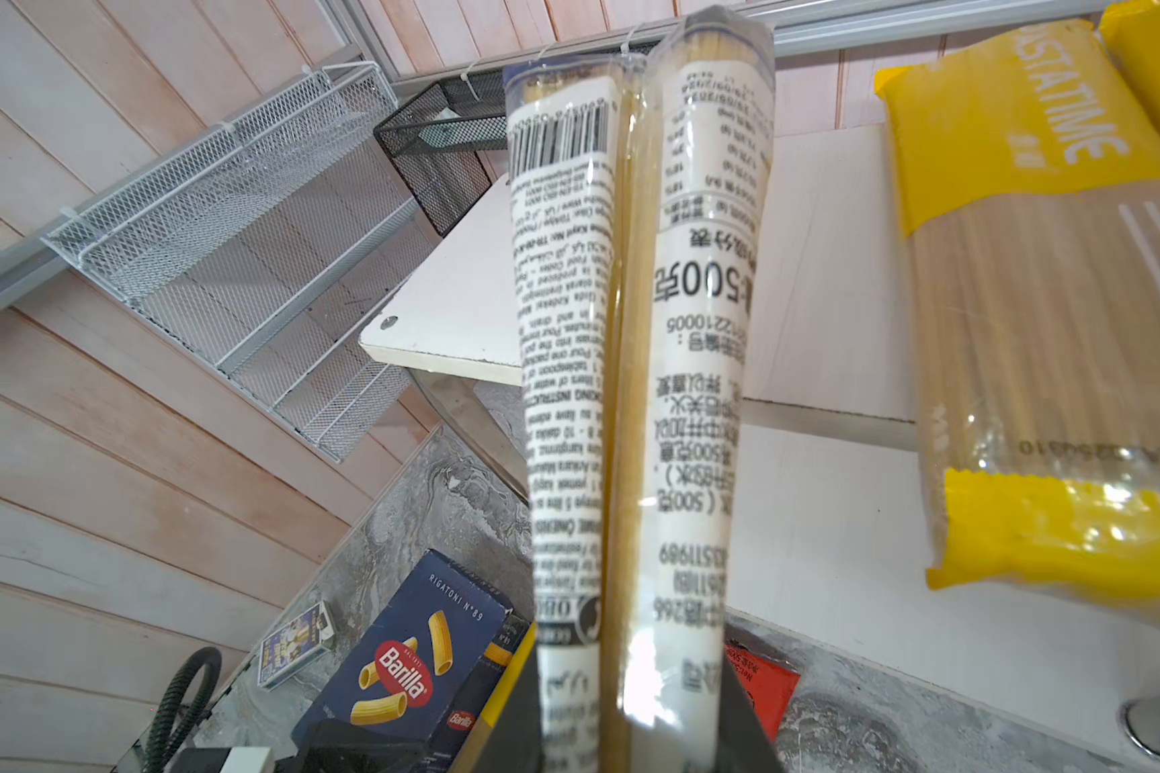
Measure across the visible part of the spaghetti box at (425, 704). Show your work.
Actual span ≈ 14.8 cm
Edges: (352, 650), (466, 734)
Span in pixels = √((466 − 352)² + (734 − 650)²) = 142 px
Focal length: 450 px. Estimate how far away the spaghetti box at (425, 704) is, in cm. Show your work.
Distance = focal length × actual span / span in pixels = 450 × 14.8 / 142 = 46.9 cm
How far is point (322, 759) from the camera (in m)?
0.333
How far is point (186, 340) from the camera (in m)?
0.518
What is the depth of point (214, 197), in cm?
47.3
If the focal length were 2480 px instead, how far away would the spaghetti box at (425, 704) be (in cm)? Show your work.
Distance = focal length × actual span / span in pixels = 2480 × 14.8 / 142 = 258.5 cm
